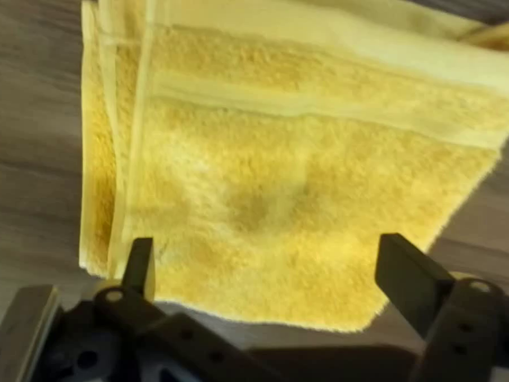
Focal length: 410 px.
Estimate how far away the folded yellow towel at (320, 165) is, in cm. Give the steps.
Physical size ≈ 18.1 cm
Edges: (82, 164), (494, 167)
Size in pixels = √((494 − 82)² + (167 − 164)²) = 412 px
Distance from the camera = focal length × physical size / size in pixels = 410 × 18.1 / 412 = 18.0 cm
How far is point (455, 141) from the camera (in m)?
0.173
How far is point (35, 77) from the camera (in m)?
0.176
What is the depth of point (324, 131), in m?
0.171
